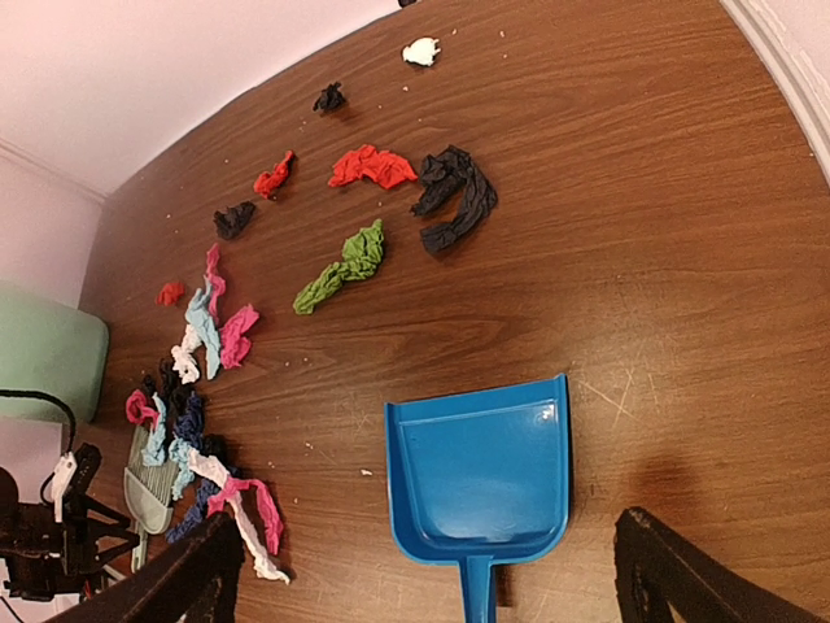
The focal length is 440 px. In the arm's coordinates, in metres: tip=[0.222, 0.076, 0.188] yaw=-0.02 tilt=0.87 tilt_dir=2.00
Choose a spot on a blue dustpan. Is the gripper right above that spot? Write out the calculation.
Blue dustpan: at (480, 461)
Spot straight below the gripper: (560, 488)
Gap right in the picture ≈ -0.054 m
Gap up in the picture ≈ 0.019 m
Picture right, in the arm's axes = (cos(yaw), sin(yaw)) = (cos(-0.02), sin(-0.02)) = (1.000, -0.020)
Picture up, in the arm's axes = (-sin(yaw), cos(yaw)) = (0.020, 1.000)
Move = gap right · picture right + gap up · picture up = -0.054 · (1.000, -0.020) + 0.019 · (0.020, 1.000) = (-0.054, 0.020) m
Target = tip + move = (0.222, 0.076) + (-0.054, 0.020) = (0.168, 0.096) m
Distance to move = √((-0.054)² + 0.020²) = 0.058 m
Lined up (within 0.02 m)? 0.058 ≥ 0.02, so no
